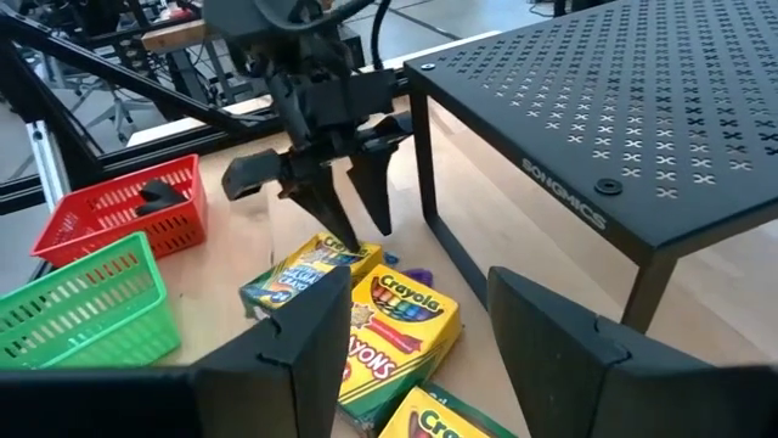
Suppose you stand behind the camera facing the same way. Which shoulder, right or left, is the green basket at 88,318 closer to?
1. right
2. left
2. left
Which side edge of the image is the green basket at 88,318 close to, left or right?
1. left
2. right
1. left
